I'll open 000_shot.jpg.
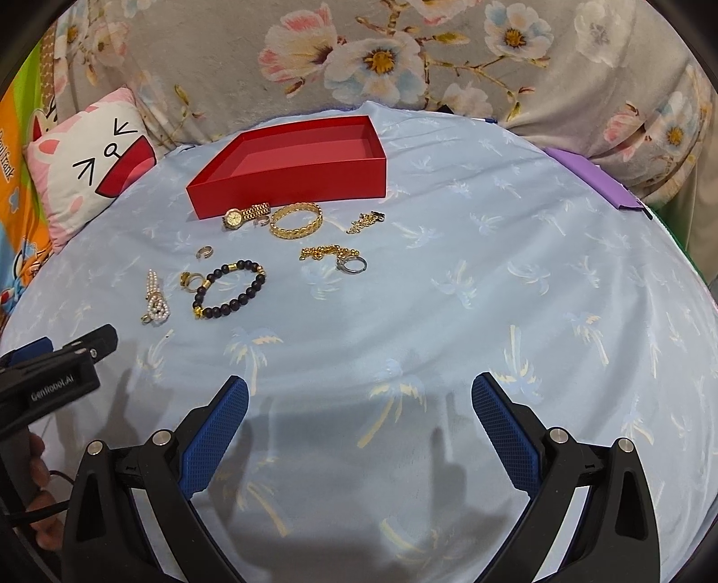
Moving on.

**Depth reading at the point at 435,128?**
17.4 inches

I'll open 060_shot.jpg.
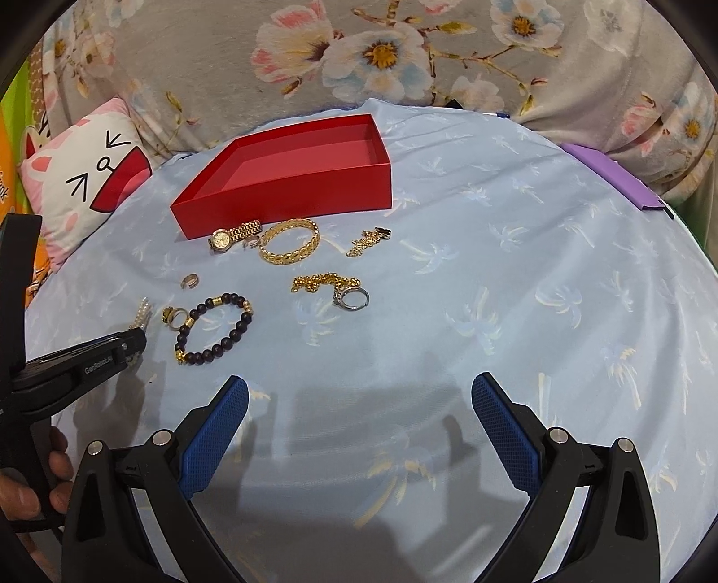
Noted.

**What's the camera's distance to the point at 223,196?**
9.5 inches

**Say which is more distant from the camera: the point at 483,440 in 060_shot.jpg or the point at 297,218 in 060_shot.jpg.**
the point at 297,218 in 060_shot.jpg

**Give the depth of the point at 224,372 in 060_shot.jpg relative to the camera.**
6.4 inches

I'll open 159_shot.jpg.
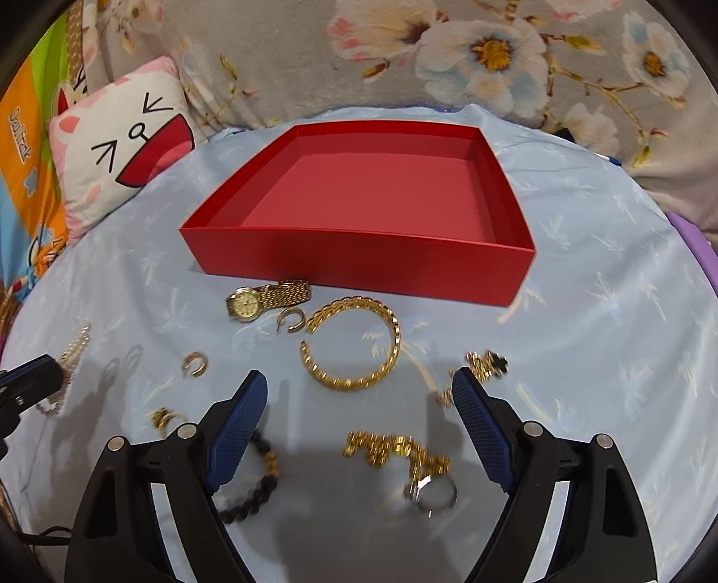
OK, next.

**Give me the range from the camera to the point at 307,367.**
6.0 inches

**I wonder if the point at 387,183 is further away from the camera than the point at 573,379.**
yes

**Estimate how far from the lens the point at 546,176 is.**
10.2 inches

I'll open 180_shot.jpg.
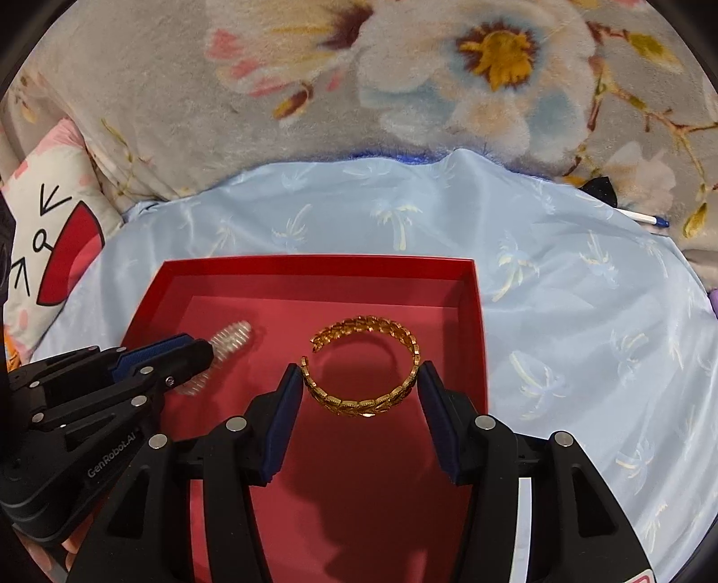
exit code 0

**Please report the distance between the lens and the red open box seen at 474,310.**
5.5 inches

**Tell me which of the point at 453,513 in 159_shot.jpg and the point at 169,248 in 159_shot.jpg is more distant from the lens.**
the point at 169,248 in 159_shot.jpg

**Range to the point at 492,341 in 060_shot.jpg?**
6.3 inches

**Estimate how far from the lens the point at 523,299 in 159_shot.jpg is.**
6.7 inches

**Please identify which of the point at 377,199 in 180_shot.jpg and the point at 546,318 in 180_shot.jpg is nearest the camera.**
the point at 546,318 in 180_shot.jpg

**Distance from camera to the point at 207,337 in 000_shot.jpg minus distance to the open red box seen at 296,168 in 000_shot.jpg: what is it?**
-3.4 inches

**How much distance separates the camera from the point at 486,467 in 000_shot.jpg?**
4.7 inches

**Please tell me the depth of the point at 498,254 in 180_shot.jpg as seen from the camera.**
7.3 inches

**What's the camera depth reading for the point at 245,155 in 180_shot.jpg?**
11.4 inches

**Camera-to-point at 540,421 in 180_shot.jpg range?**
5.2 inches

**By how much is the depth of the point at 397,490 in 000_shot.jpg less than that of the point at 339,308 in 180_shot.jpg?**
3.2 inches

